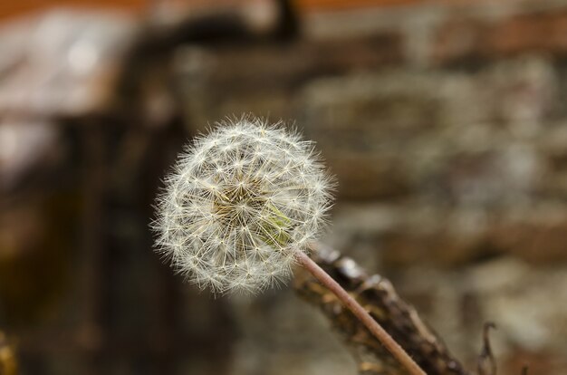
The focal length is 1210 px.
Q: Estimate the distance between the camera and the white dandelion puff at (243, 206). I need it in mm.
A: 259
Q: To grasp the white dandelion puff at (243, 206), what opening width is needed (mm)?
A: 40
